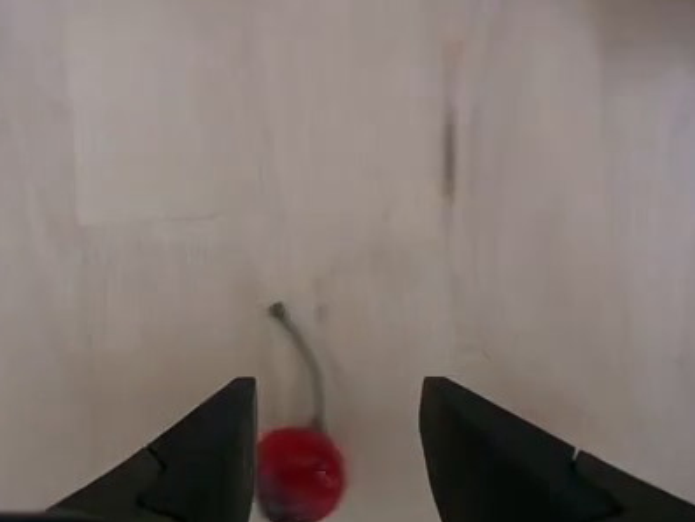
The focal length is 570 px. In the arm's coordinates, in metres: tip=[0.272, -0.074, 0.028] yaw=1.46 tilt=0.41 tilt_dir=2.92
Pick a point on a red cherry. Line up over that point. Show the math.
Red cherry: at (298, 475)
Spot straight below the gripper: (306, 385)
Offset right in the image ~ -0.004 m
Offset up in the image ~ -0.019 m
Image right, in the arm's axes = (cos(yaw), sin(yaw)) = (cos(1.46), sin(1.46)) = (0.111, 0.994)
Image up, in the arm's axes = (-sin(yaw), cos(yaw)) = (-0.994, 0.111)
Move = offset right * image right + offset up * image up = -0.004 * (0.111, 0.994) + (-0.019) * (-0.994, 0.111) = (0.018, -0.006) m
Goal = tip + move = (0.272, -0.074) + (0.018, -0.006) = (0.290, -0.080) m
Distance to move = sqrt(0.018**2 + (-0.006)**2) = 0.019 m
Lined up before moving (within 0.02 m)? 0.019 < 0.02, so yes
